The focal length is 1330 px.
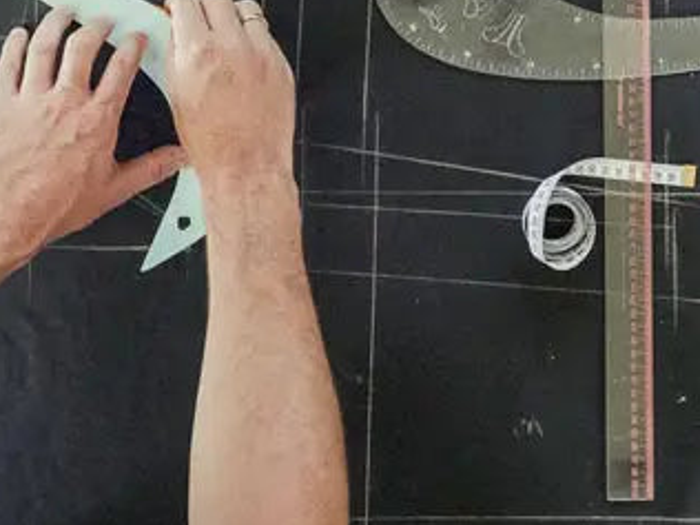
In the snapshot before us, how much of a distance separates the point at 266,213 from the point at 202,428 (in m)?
0.20

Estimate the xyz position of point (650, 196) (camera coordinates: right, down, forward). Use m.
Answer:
(0.28, -0.06, 1.26)

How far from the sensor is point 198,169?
1220 millimetres

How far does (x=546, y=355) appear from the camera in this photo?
4.16 feet

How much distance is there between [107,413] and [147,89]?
1.00 ft

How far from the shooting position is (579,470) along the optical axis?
1.27m

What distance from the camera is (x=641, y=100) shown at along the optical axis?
4.12ft

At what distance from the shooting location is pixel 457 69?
1257 mm

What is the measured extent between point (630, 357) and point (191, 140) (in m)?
0.46

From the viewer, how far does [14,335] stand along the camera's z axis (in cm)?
127

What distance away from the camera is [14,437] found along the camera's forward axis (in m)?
1.27

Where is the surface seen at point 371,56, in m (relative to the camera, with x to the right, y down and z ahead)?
(0.02, -0.20, 1.26)

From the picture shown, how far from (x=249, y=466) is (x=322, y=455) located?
60mm

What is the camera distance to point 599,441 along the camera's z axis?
1271mm

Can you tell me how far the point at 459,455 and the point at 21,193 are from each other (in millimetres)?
476

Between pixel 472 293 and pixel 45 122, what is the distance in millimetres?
433

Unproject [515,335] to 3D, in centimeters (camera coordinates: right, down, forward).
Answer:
(16, 7, 127)

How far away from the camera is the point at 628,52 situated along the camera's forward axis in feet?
4.12
